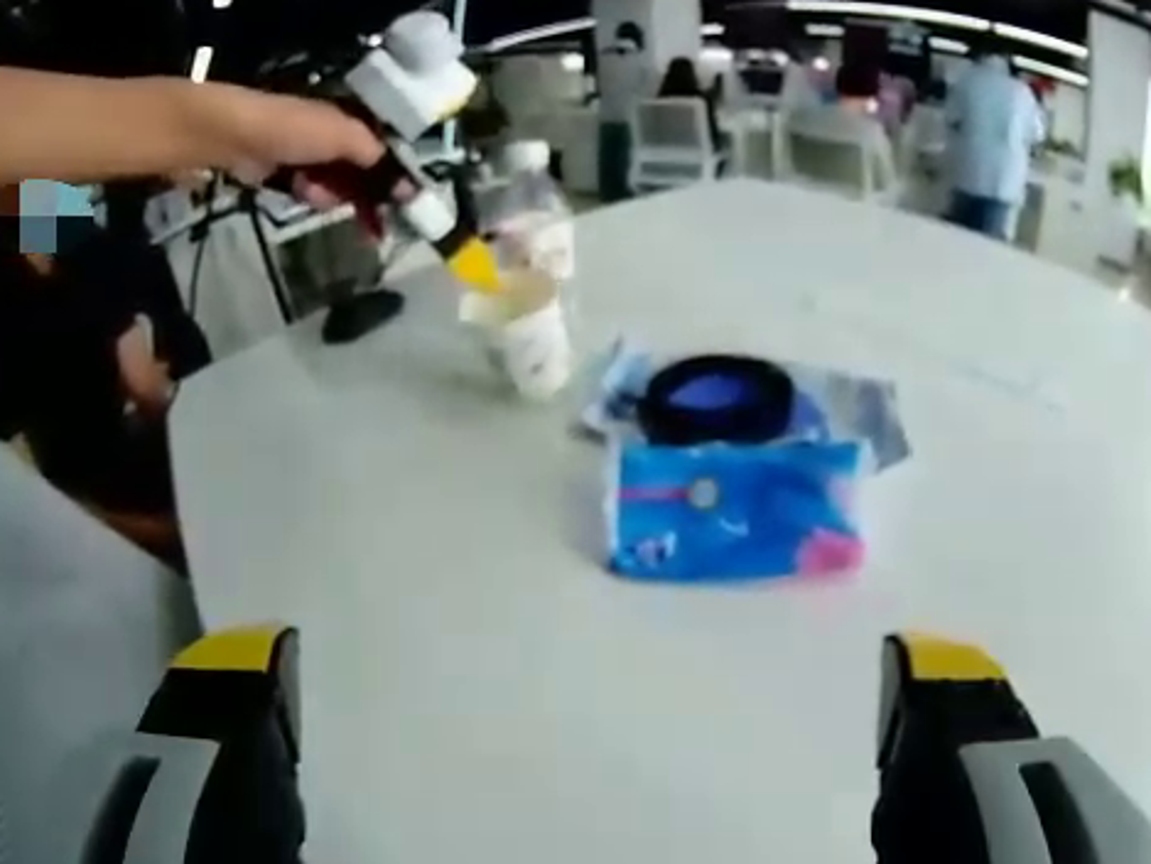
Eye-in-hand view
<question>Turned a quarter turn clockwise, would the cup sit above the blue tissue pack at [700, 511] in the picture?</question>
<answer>yes</answer>
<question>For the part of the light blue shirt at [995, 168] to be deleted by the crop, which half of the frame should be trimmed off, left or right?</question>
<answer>right</answer>
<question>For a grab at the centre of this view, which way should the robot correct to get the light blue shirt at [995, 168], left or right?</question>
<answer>right</answer>
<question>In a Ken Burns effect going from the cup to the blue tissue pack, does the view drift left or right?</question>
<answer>right</answer>
